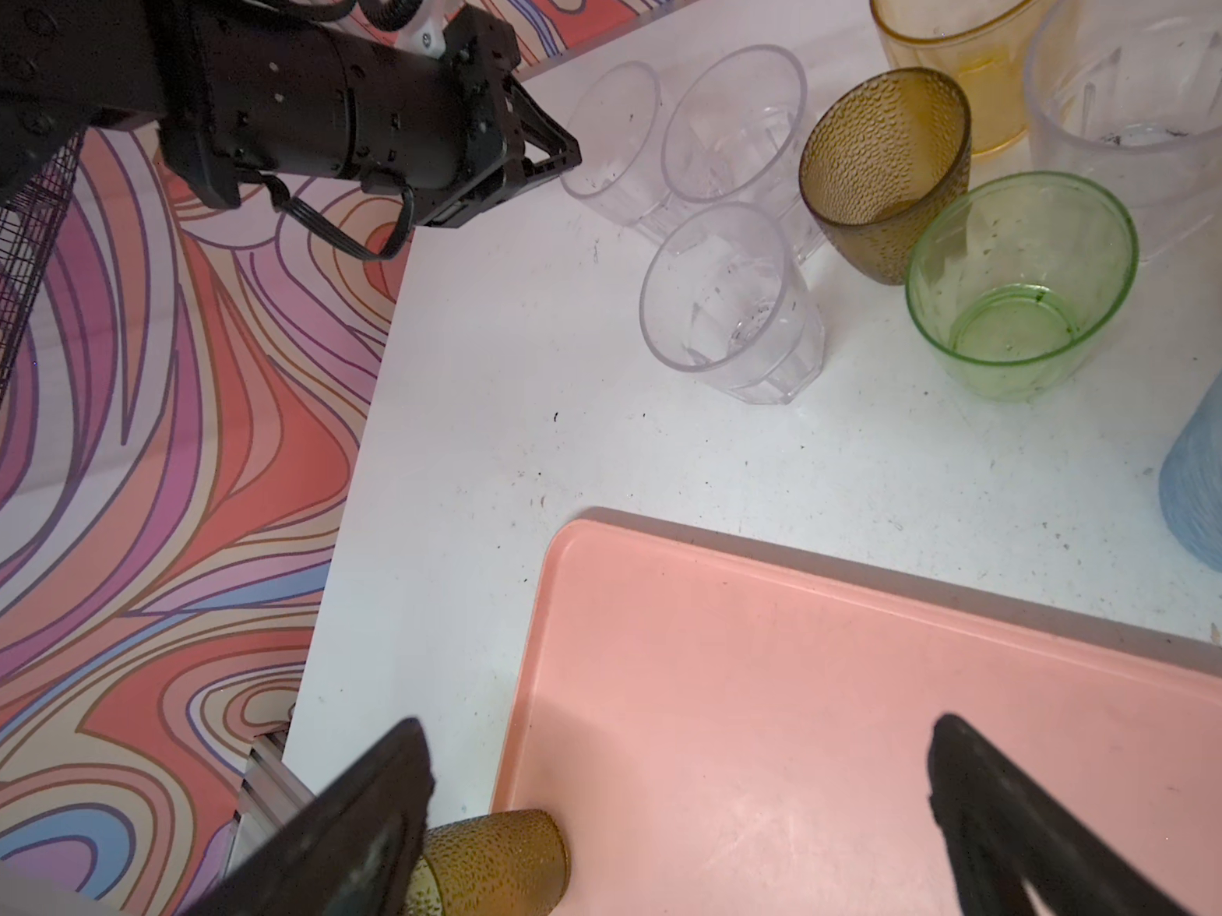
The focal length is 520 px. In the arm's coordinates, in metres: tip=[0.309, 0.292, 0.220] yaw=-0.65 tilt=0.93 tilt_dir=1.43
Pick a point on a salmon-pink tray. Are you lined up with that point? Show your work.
Salmon-pink tray: at (734, 693)
Where the gripper would land if it went straight down: (890, 669)
Gap right in the picture ≈ -0.086 m
Gap up in the picture ≈ -0.015 m
Picture right, in the arm's axes = (cos(yaw), sin(yaw)) = (cos(-0.65), sin(-0.65)) = (0.796, -0.605)
Picture up, in the arm's axes = (-sin(yaw), cos(yaw)) = (0.605, 0.796)
Move = gap right · picture right + gap up · picture up = -0.086 · (0.796, -0.605) + (-0.015) · (0.605, 0.796) = (-0.078, 0.040) m
Goal = tip + move = (0.309, 0.292) + (-0.078, 0.040) = (0.231, 0.332) m
Distance to move = √((-0.078)² + 0.040²) = 0.088 m
Lined up (within 0.02 m)? 0.088 ≥ 0.02, so no
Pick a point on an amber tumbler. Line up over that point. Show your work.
Amber tumbler: at (884, 164)
Where the gripper would land if it went straight down: (890, 669)
Gap right in the picture ≈ 0.035 m
Gap up in the picture ≈ 0.239 m
Picture right, in the arm's axes = (cos(yaw), sin(yaw)) = (cos(-0.65), sin(-0.65)) = (0.796, -0.605)
Picture up, in the arm's axes = (-sin(yaw), cos(yaw)) = (0.605, 0.796)
Move = gap right · picture right + gap up · picture up = 0.035 · (0.796, -0.605) + 0.239 · (0.605, 0.796) = (0.172, 0.169) m
Goal = tip + move = (0.309, 0.292) + (0.172, 0.169) = (0.481, 0.461) m
Distance to move = √(0.172² + 0.169²) = 0.241 m
Lined up before the move (within 0.02 m)? 0.241 ≥ 0.02, so no
